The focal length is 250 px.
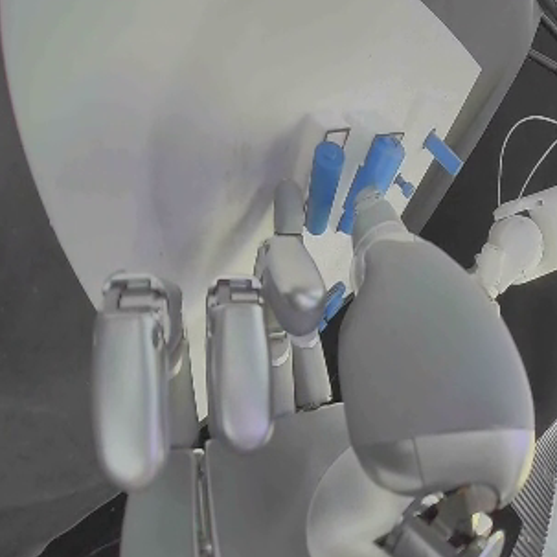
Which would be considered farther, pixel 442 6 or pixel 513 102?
pixel 513 102

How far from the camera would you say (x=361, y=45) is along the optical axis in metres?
0.10

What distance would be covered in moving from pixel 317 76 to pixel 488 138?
69.4 cm

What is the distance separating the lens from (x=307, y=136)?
0.12 m

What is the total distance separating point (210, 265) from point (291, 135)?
0.07 metres

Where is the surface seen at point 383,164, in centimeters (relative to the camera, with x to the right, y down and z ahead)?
(6.2, -5.5, 13.3)

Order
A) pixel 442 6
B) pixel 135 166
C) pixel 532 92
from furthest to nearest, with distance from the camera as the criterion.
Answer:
1. pixel 532 92
2. pixel 442 6
3. pixel 135 166

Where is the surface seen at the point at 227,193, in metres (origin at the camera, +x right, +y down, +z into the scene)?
(-0.025, -0.031, 0.115)

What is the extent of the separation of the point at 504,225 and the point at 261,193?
15.45 inches

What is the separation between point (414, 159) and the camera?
0.762 feet

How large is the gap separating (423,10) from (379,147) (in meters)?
0.08

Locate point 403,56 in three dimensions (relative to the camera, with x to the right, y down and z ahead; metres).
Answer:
(0.073, -0.113, 0.116)

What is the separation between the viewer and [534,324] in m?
0.58

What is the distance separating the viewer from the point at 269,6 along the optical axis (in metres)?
0.07

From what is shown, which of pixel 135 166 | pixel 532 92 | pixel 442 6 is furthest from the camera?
pixel 532 92

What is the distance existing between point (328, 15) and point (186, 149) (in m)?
0.07

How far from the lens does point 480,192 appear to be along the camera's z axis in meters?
0.53

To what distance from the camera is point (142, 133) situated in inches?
2.84

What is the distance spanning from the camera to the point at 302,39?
8.1cm

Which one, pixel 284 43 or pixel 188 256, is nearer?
pixel 284 43

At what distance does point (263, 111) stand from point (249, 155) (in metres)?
0.02

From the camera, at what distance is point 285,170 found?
0.422 ft

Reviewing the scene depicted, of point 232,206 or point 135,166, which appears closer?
point 135,166
